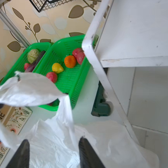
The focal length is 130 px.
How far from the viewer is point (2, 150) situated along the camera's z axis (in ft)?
1.782

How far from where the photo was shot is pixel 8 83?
97 mm

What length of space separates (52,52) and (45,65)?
86mm

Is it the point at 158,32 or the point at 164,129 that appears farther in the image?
the point at 164,129

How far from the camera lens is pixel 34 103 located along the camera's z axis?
3.90 inches

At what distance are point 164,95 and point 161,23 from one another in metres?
0.173

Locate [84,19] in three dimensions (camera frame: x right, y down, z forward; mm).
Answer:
(0, -265, 565)

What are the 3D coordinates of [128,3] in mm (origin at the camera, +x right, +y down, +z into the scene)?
(57, -102, 183)

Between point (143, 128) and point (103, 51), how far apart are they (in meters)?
0.177

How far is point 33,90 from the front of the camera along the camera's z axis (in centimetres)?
10.1

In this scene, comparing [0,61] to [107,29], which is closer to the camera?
[107,29]

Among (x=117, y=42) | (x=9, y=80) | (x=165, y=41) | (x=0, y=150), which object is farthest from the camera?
(x=0, y=150)

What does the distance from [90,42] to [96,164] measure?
0.320 ft

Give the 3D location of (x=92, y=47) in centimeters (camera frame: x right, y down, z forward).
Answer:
(0.7, -3.5, 13.3)

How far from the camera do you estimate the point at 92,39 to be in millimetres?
132

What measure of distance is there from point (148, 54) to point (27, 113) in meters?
0.617

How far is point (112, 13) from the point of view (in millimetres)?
184

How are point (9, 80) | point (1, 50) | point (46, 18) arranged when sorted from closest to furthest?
point (9, 80)
point (46, 18)
point (1, 50)

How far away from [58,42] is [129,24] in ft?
1.934

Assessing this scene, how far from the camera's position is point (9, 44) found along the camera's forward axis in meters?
0.759

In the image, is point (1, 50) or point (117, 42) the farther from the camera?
point (1, 50)

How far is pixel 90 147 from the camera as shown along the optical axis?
0.277 feet

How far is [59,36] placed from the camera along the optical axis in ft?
2.299
